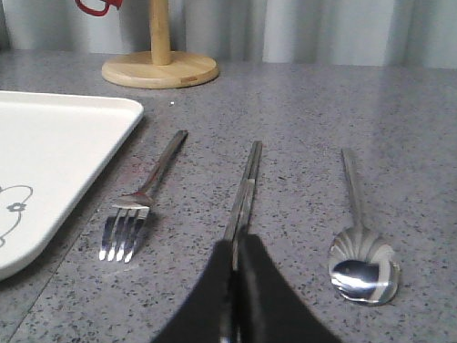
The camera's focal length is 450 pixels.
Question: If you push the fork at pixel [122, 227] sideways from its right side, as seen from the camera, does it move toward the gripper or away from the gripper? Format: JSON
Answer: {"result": "away from the gripper"}

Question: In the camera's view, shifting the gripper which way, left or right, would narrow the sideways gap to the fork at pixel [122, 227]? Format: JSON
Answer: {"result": "left"}

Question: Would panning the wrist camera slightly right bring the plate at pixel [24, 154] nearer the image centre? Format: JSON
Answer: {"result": "no"}

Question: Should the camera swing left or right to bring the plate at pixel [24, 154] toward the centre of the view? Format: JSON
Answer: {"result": "left"}

